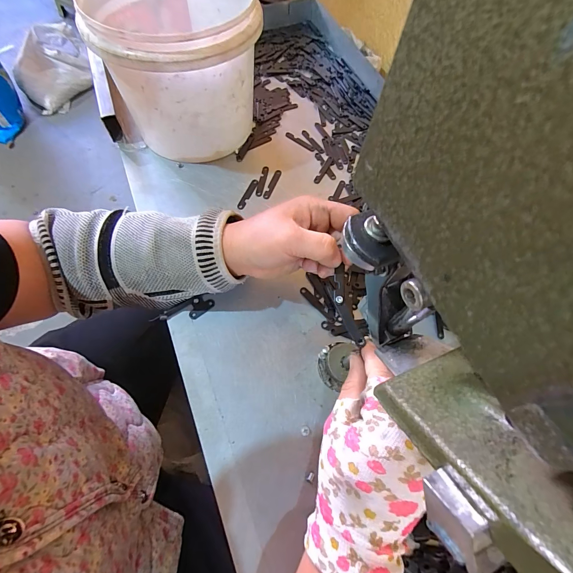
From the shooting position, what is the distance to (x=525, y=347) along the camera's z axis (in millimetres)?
66

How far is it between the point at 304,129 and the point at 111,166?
138.3 cm

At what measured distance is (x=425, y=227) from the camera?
81 millimetres

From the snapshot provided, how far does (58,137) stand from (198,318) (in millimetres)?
1671

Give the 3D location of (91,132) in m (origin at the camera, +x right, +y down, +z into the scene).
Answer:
(-0.933, -0.737, 1.439)

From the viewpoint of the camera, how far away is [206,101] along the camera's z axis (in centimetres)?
34.2

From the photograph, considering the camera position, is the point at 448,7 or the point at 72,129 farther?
the point at 72,129

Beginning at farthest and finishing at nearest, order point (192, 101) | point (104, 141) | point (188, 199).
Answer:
point (104, 141), point (188, 199), point (192, 101)

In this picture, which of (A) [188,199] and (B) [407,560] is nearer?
(B) [407,560]

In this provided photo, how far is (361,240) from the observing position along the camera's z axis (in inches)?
5.13

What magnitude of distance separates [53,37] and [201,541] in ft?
7.273

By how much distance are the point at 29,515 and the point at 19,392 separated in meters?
0.078

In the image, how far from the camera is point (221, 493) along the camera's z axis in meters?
0.264

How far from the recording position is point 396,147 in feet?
0.261

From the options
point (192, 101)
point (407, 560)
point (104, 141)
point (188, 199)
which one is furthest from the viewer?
point (104, 141)

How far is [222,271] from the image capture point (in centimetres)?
27.3

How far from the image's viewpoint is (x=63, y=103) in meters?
1.512

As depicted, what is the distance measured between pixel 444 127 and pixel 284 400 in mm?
276

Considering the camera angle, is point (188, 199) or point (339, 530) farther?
point (188, 199)

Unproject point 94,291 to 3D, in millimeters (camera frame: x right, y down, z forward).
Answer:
(-187, 4, 296)

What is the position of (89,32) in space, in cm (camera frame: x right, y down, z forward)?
(-19.0, -24.5, 28.8)

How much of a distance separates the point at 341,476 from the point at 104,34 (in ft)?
1.361

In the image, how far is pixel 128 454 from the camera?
12.12 inches
